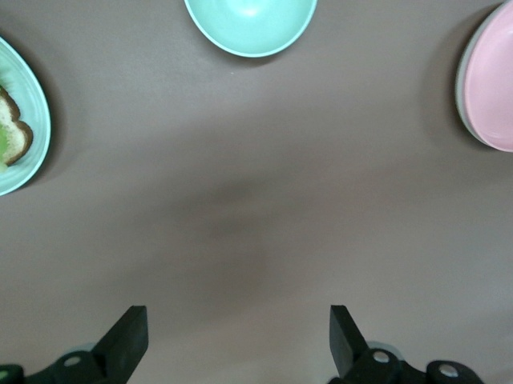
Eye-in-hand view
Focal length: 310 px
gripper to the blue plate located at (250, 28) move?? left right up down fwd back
0.0 cm to the right; 23.2 cm up; 20.2 cm forward.

